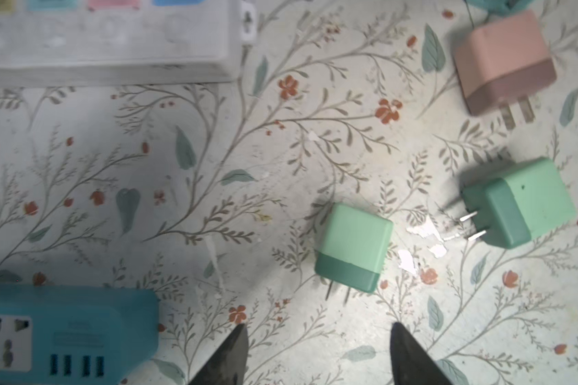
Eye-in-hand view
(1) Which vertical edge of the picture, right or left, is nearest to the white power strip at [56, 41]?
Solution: Left
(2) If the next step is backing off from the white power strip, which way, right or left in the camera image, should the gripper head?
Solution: Right
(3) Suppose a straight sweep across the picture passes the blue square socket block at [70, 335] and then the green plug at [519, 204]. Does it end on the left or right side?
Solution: Right
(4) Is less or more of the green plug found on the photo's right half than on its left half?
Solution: More
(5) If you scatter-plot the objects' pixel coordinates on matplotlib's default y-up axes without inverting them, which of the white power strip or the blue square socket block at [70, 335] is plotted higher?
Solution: The blue square socket block
